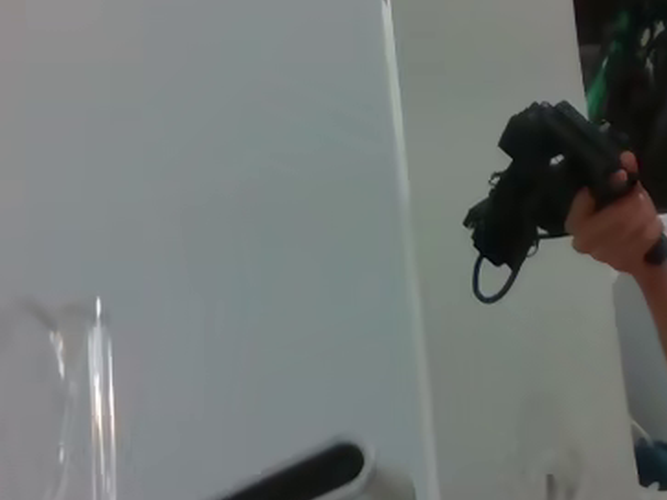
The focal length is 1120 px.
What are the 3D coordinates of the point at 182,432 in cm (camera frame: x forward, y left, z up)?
(82.8, 11.1, -13.5)

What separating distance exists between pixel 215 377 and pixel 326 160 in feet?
0.615

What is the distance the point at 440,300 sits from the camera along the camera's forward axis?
6.260ft

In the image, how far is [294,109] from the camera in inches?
34.73

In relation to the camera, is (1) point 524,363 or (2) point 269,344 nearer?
(2) point 269,344

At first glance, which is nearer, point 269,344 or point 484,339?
point 269,344

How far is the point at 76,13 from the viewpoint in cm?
91.5

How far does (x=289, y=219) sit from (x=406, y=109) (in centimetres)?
118.9

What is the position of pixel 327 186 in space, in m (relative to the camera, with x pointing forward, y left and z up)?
(0.866, 0.004, 0.049)

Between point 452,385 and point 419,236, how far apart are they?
270 mm

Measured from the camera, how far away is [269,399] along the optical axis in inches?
32.68

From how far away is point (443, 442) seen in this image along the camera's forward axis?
1816 millimetres

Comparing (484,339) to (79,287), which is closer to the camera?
(79,287)

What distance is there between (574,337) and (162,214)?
3.819 ft

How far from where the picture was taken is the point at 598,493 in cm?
181.1

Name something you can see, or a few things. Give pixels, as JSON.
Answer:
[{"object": "black controller", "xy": [544, 186]}, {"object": "clear lens", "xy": [2, 423]}]

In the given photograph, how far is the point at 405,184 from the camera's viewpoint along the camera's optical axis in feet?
2.852

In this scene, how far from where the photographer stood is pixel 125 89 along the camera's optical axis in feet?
2.940
